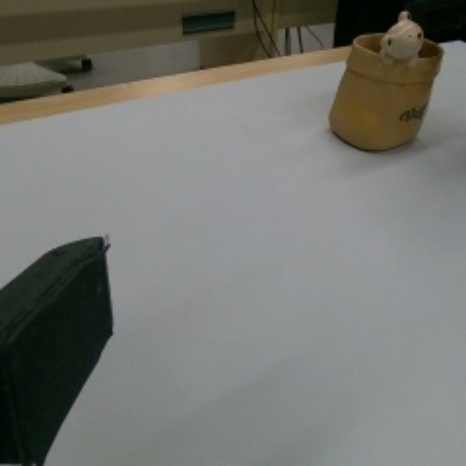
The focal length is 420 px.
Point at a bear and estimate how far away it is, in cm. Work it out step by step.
Position in the image: (402, 35)
Edges: (388, 29), (418, 54)
Apparent size = sqrt((418 - 388)^2 + (54 - 29)^2) = 39 px
True size: about 2.8 cm
Distance = focal length * true size / apparent size = 420 * 2.8 / 39 = 30.2 cm
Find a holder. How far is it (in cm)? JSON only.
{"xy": [383, 99], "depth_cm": 33.2}
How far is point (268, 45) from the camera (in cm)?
165.5
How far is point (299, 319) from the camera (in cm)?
22.2
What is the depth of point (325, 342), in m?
0.21
